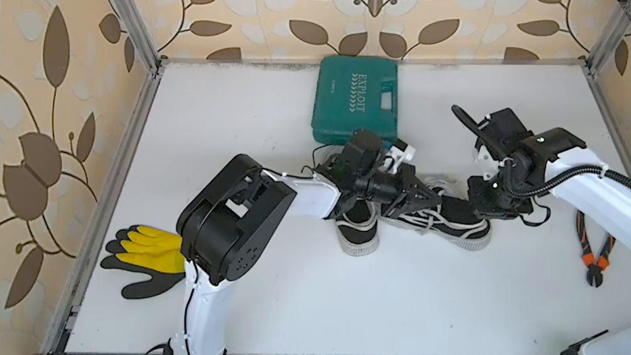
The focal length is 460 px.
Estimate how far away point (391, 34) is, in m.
1.22
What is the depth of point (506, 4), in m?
1.13
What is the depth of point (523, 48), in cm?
123.6
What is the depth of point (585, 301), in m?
0.87
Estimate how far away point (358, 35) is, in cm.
120.0
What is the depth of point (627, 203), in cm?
51.2
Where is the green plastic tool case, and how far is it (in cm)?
(355, 94), 109.2 cm
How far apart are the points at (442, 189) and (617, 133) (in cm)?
54.3
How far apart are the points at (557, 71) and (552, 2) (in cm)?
19.3
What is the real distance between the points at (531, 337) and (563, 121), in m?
0.52
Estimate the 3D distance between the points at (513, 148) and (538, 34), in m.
0.66
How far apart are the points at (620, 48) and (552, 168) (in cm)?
77.8
